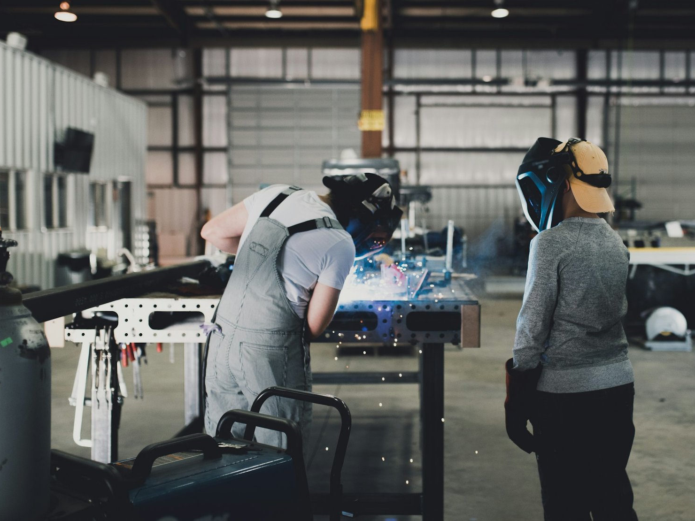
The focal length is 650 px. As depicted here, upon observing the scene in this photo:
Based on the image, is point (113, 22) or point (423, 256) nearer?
point (423, 256)

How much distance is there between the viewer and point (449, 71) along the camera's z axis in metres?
17.4

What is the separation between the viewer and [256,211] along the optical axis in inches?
95.1

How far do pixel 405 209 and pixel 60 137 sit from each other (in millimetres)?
6337

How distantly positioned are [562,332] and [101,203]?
12.6 meters

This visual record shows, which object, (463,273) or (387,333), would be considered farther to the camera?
(463,273)

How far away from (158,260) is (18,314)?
15580 millimetres

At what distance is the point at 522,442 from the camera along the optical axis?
6.77ft

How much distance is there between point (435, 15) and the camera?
15.7m

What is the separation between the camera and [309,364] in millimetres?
2483

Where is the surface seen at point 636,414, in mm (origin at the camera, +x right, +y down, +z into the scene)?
(2149, 1145, 4823)

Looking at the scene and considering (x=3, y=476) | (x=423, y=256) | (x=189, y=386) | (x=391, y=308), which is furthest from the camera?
(x=423, y=256)

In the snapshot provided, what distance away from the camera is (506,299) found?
12.4 meters

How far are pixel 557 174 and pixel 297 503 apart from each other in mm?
1249

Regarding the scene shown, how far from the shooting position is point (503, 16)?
15041mm

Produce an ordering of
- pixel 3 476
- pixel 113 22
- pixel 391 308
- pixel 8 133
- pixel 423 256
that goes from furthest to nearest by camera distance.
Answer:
1. pixel 113 22
2. pixel 8 133
3. pixel 423 256
4. pixel 391 308
5. pixel 3 476

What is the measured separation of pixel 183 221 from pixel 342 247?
1615 centimetres

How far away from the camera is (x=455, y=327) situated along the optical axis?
2.75 meters

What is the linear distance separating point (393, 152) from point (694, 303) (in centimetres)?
1057

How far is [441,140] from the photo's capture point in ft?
57.4

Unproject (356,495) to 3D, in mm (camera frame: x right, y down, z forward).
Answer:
(38, 1024, 2844)

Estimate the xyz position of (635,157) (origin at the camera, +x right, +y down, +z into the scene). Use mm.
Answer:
(7741, -2782, 17400)
